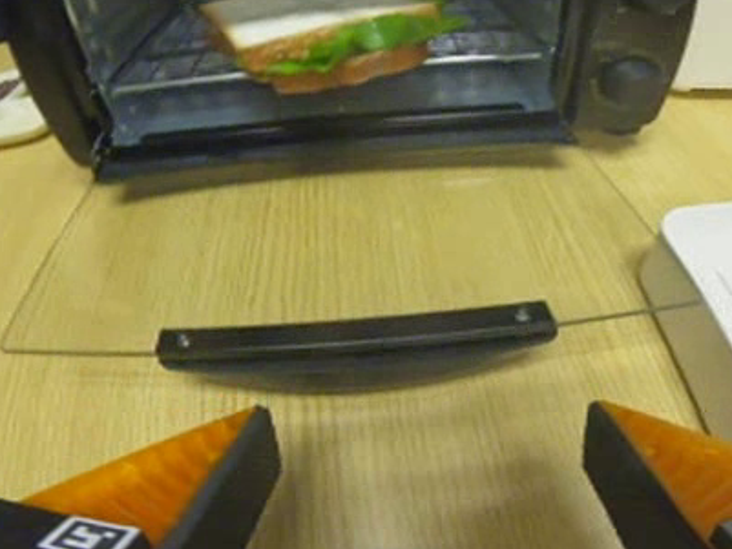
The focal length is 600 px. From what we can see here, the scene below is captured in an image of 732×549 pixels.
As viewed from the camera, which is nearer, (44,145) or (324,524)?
(324,524)

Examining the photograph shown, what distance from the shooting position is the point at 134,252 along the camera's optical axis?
0.303 meters

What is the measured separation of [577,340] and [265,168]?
0.688ft

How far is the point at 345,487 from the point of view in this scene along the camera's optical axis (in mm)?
209

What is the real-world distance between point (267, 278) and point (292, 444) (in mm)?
98

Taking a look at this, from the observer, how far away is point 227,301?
27.8 centimetres

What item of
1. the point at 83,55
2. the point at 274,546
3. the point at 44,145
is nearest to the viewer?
the point at 274,546

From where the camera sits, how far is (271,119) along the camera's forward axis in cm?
33.3

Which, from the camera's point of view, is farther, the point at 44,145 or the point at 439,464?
the point at 44,145

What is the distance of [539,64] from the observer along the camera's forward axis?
32.4 centimetres

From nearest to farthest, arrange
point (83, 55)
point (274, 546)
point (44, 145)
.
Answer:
point (274, 546) < point (83, 55) < point (44, 145)

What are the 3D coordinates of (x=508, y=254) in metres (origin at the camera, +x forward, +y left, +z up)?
(0.290, -0.070, 0.011)

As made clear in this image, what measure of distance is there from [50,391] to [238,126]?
193mm

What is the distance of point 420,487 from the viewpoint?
207mm

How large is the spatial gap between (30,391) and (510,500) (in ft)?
0.701

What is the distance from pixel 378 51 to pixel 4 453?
0.952 feet

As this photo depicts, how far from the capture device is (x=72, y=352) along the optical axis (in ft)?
0.847

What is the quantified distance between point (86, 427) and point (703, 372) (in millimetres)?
256

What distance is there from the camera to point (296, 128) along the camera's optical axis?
0.327 m

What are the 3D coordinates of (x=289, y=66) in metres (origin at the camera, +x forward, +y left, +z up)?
(0.292, 0.042, 0.123)

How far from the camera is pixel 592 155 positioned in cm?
34.4

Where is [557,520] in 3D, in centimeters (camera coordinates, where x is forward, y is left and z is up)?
(19.2, -6.6, -10.4)
